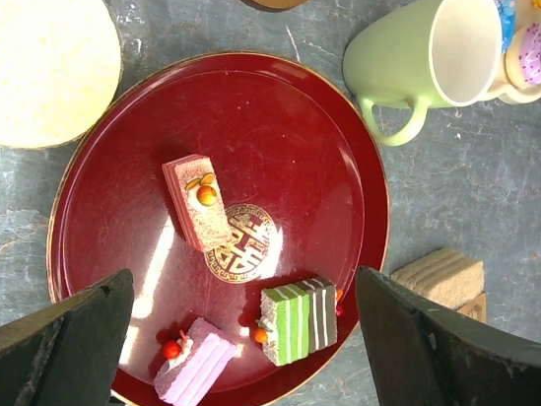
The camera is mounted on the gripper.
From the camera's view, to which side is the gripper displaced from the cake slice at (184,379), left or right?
Right.
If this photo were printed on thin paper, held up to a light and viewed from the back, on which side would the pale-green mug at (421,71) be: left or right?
Left.
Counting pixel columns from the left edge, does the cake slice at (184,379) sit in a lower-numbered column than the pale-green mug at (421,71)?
Yes.
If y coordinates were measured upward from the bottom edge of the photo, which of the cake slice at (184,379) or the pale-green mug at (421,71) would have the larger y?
The pale-green mug.
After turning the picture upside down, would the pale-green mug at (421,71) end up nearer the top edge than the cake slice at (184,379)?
No.
